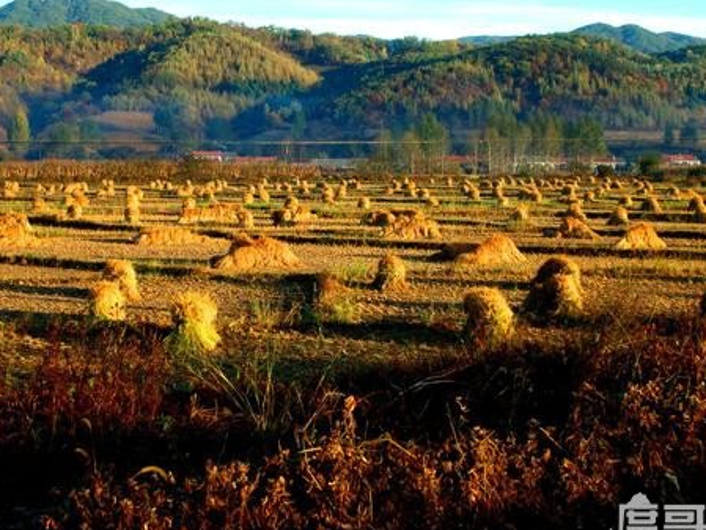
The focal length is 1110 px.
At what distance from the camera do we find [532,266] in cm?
1937

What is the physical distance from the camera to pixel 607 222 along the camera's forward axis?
30.2 m

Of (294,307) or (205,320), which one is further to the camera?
(294,307)

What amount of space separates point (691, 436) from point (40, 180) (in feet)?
220

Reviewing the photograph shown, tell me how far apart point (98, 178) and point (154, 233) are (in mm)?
46922

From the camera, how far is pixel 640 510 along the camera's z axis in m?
6.03

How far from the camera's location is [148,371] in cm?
879

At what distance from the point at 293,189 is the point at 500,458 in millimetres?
51605

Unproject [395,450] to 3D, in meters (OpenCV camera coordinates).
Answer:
(0.25, 1.11, 6.66)

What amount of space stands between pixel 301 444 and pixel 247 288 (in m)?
10.0

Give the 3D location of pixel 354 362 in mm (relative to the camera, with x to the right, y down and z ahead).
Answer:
(16, 925, 10554)

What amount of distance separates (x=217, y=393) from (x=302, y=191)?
47.5m

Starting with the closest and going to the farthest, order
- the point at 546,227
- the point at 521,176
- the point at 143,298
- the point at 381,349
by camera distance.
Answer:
the point at 381,349, the point at 143,298, the point at 546,227, the point at 521,176

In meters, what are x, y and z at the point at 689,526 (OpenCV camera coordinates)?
(1.81, 1.40, 5.92)

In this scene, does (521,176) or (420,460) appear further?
(521,176)

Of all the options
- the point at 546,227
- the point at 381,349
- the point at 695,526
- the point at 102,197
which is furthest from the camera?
the point at 102,197

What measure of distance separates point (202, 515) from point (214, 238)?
832 inches

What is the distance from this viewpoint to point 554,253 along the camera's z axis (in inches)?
875

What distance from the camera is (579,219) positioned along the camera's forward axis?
28.2 meters

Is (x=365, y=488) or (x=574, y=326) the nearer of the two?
(x=365, y=488)

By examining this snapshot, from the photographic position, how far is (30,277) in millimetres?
18625

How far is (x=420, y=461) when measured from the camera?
634cm

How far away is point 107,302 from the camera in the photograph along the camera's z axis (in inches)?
522
